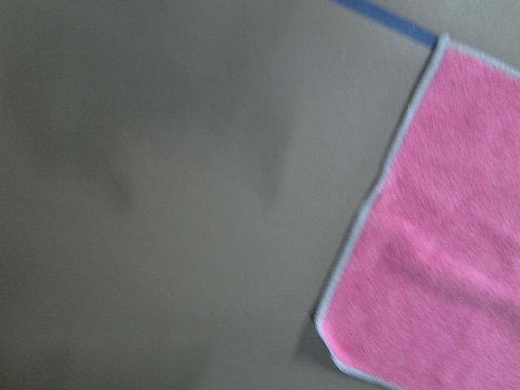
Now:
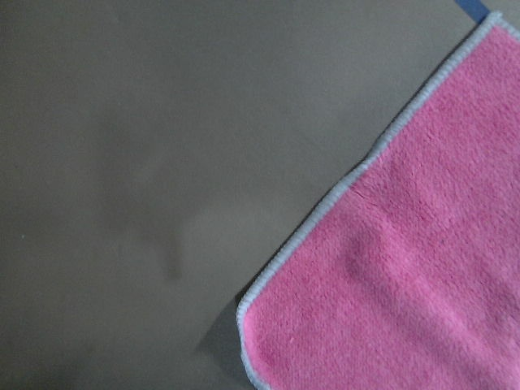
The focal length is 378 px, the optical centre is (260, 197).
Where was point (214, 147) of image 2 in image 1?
[260, 214]
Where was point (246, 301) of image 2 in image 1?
[319, 315]
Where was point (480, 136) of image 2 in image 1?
[459, 135]
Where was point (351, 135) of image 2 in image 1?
[360, 168]
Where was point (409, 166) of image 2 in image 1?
[412, 177]
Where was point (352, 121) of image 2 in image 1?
[357, 158]
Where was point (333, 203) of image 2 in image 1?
[362, 224]
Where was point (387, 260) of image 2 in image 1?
[416, 252]
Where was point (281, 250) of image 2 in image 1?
[333, 273]
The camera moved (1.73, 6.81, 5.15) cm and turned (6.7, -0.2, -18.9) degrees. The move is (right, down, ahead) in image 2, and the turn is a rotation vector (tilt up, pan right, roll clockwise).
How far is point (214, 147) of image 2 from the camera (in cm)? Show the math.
In image 1: (260, 214)
Lens distortion: small
Corrected for the turn = (260, 214) rotated by (-6.7, 0.2, 18.9) degrees = (248, 257)
Shift in y = 257 - 147 = 110 px
Pixels from centre = 257 - 197 = 60 px
Depth = (focal length × move down - pixels from centre × move ahead) / shift = (378 × 6.81 - 60 × 5.15) / 110 = (2574.18 - 309) / 110 = 2265.18 / 110 = 20.6 cm
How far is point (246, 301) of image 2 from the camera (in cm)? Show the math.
In image 1: (319, 315)
Lens distortion: small
Corrected for the turn = (319, 315) rotated by (-6.7, 0.2, 18.9) degrees = (272, 379)
Shift in y = 379 - 301 = 78 px
Pixels from centre = 379 - 197 = 182 px
Depth = (focal length × move down - pixels from centre × move ahead) / shift = (378 × 6.81 - 182 × 5.15) / 78 = (2574.18 - 937.3) / 78 = 1636.88 / 78 = 21.0 cm
